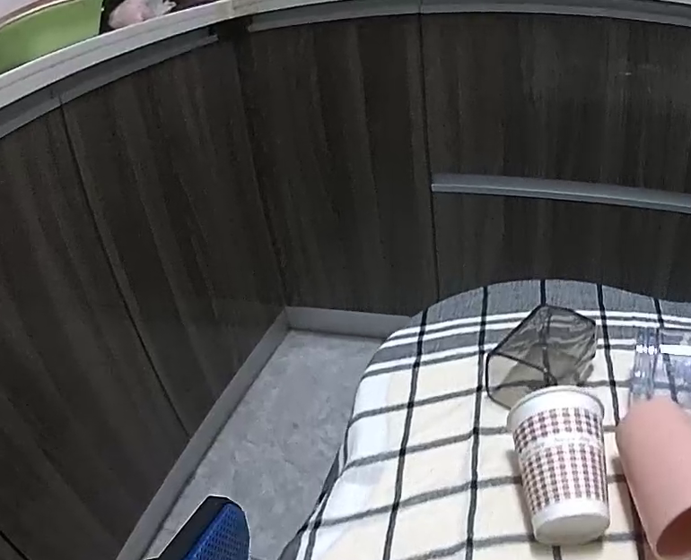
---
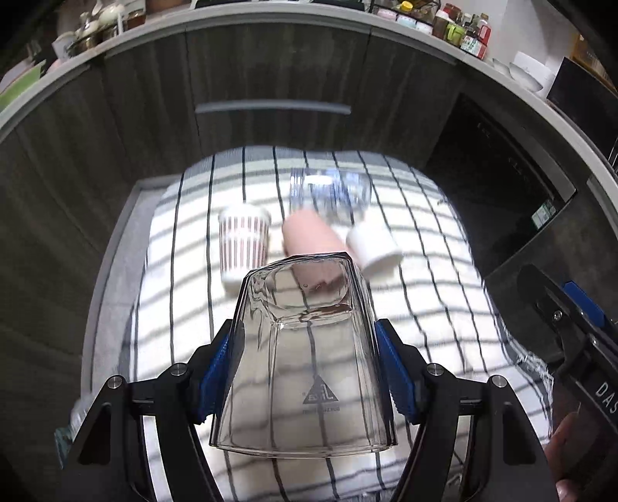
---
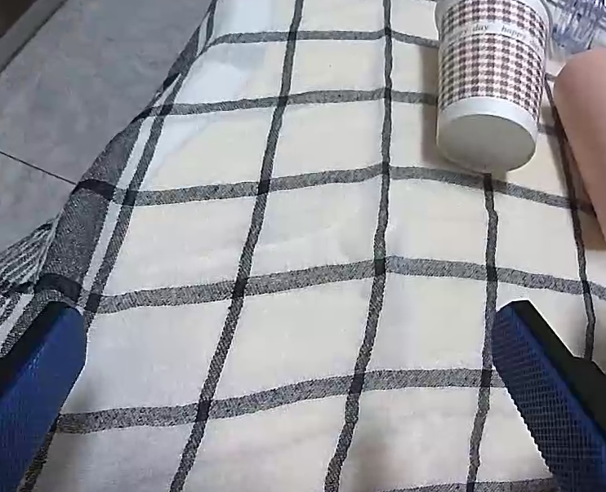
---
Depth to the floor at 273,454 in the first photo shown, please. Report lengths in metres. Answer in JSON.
{"result_m": 1.076}

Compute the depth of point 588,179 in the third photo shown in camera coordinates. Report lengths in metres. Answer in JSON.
{"result_m": 0.244}

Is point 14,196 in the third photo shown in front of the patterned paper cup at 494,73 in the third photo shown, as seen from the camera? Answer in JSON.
{"result": false}

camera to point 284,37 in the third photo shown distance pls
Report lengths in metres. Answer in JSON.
{"result_m": 0.273}

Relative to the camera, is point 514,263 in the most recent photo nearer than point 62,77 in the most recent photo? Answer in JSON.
{"result": true}

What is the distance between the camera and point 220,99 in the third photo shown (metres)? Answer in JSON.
{"result_m": 0.245}

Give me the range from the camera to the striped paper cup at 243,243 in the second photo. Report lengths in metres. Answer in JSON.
{"result_m": 0.269}

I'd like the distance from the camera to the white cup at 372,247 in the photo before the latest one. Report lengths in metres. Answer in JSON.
{"result_m": 0.285}

